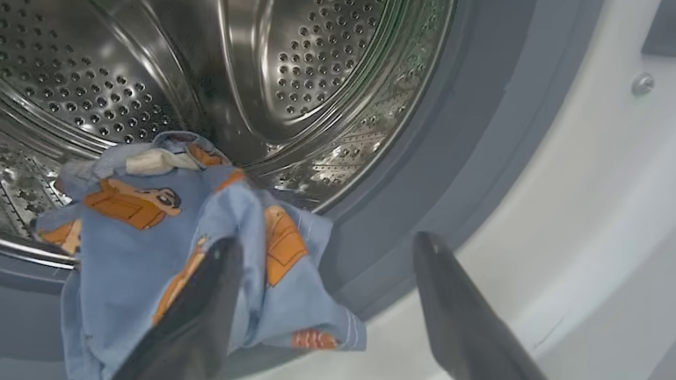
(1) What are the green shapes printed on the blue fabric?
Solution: The printed shapes are orange, not green.
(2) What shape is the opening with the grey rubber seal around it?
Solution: Round
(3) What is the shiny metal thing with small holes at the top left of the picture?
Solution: A washing machine drum
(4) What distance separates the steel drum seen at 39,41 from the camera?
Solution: 398mm.
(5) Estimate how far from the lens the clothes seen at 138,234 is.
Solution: 216mm.
